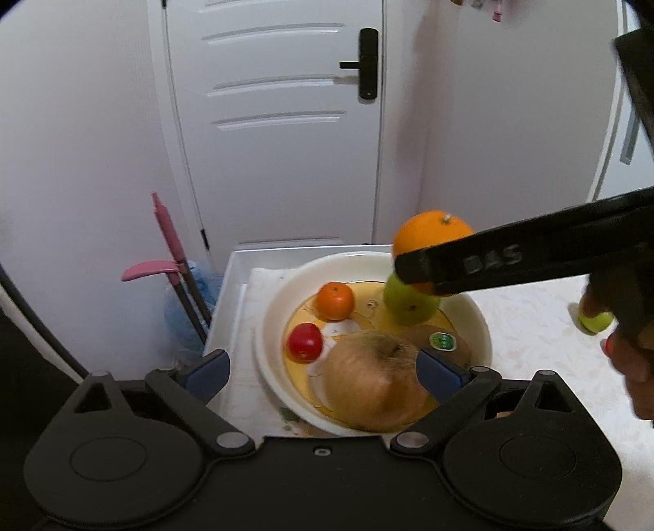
Were both items moved onto the same ray from the camera without changing their distances, which would be the occluded one, the green apple at pixel 409,304 or the large russet apple at pixel 374,382?
Answer: The green apple
A rangefinder aimed at the large russet apple at pixel 374,382 accidentally measured the green apple at pixel 409,304 instead. Is the resulting reading for the large russet apple at pixel 374,382 too low or too high?
Answer: Too high
